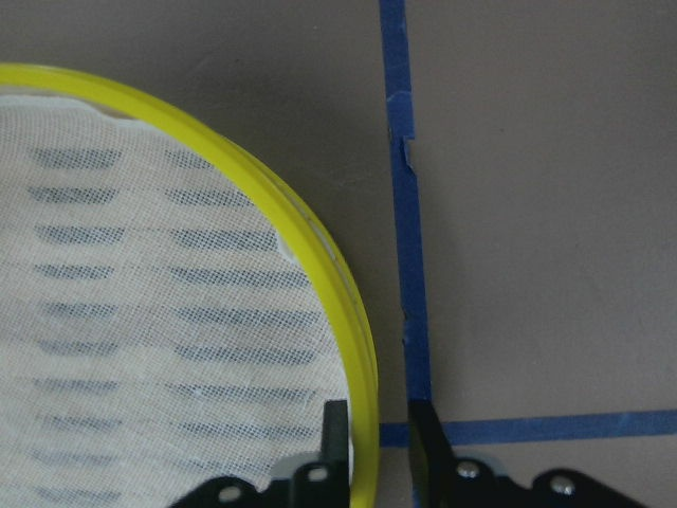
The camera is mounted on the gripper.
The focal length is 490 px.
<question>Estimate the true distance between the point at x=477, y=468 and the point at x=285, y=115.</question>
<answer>Measured point to point, the point at x=477, y=468 and the point at x=285, y=115 are 13.9 centimeters apart.</answer>
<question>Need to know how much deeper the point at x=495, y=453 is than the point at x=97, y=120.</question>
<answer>The additional distance from the camera to the point at x=495, y=453, beyond the point at x=97, y=120, is 3.4 centimeters.</answer>
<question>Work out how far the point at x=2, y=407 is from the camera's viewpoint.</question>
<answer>Looking through the camera, the point at x=2, y=407 is about 18.5 centimeters away.</answer>
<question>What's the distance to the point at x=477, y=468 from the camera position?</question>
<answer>The estimated depth of the point at x=477, y=468 from the camera is 11.4 centimeters.</answer>
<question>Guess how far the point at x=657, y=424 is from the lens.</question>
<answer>In camera coordinates, the point at x=657, y=424 has a depth of 19.5 centimeters.</answer>
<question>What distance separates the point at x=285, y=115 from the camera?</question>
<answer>The point at x=285, y=115 appears at a camera distance of 19.1 centimeters.</answer>
